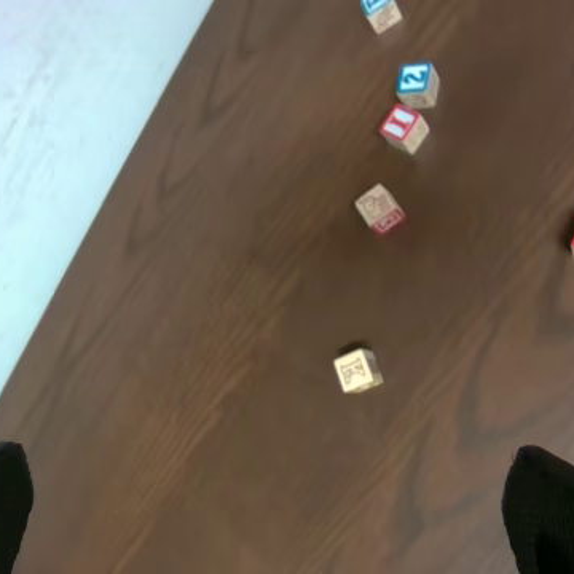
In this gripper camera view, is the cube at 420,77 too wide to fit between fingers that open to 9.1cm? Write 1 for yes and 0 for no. 0
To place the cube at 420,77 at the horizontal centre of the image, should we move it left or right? Left
